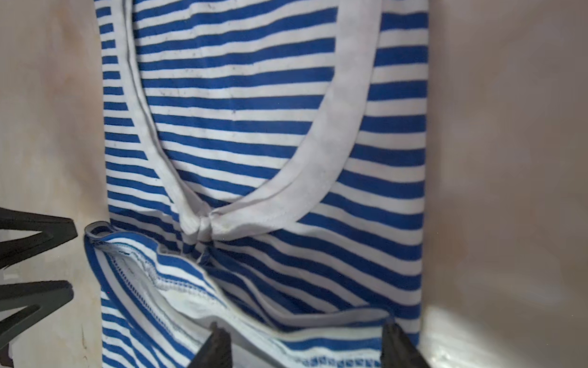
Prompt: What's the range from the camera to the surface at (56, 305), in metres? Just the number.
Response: 0.211

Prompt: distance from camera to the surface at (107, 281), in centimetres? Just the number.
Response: 20.7

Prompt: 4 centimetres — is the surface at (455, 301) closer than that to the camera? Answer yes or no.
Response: no

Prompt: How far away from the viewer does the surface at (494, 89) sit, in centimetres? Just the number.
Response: 8.6

